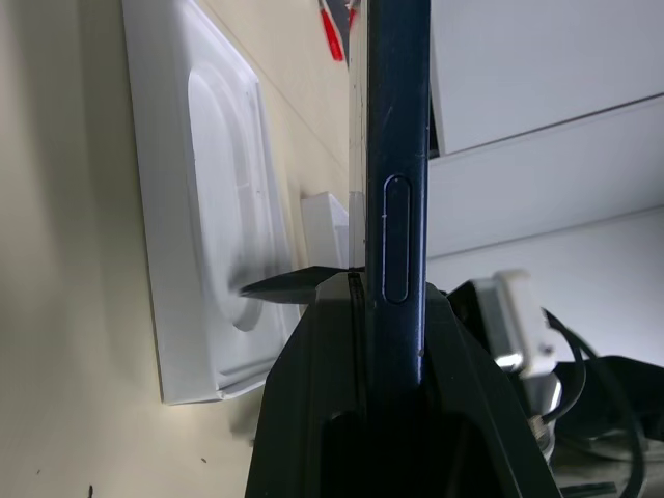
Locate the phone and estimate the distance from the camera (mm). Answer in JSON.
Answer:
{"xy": [399, 157], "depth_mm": 63}

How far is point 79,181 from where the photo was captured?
0.134 meters

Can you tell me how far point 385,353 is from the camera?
0.201ft

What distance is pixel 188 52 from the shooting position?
0.606 feet

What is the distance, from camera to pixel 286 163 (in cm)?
34.1

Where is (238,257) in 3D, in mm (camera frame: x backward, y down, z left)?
(-215, 2, 50)

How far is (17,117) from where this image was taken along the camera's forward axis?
118mm

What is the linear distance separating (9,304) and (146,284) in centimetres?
5.0

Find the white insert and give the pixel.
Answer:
(203, 209)

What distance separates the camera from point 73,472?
0.111 metres

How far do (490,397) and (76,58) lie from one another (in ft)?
0.558

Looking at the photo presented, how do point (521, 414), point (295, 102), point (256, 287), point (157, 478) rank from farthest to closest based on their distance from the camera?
point (295, 102), point (256, 287), point (157, 478), point (521, 414)

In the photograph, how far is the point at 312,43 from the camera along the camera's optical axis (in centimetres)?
56.0

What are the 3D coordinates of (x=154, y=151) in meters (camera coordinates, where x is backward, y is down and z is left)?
(-0.161, -0.040, 0.071)

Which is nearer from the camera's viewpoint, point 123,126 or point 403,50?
point 403,50

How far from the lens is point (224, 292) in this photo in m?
0.192

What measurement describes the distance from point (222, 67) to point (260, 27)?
0.159 metres

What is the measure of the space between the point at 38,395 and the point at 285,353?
0.269ft

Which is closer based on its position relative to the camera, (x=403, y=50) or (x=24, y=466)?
(x=403, y=50)
